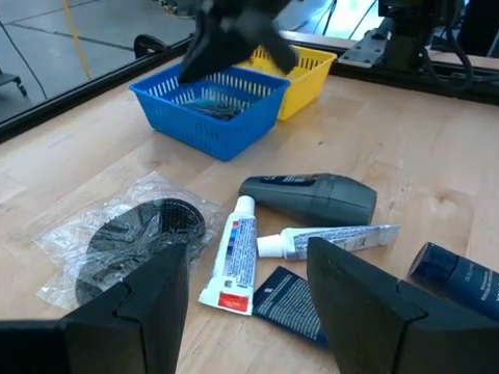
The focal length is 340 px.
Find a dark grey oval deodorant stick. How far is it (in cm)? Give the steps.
Pixel: (323, 198)
Opposite edges: (255, 199), (375, 199)
Size in pixels = 375 - 255 = 120 px
Actual size ≈ 9.7 cm
Depth = focal length · actual size / size in pixels = 340 · 9.7 / 120 = 27.5 cm
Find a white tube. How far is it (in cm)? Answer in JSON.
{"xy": [227, 294], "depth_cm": 23.9}
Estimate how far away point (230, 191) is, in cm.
33.2
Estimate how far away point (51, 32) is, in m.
3.832
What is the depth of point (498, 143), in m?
0.367
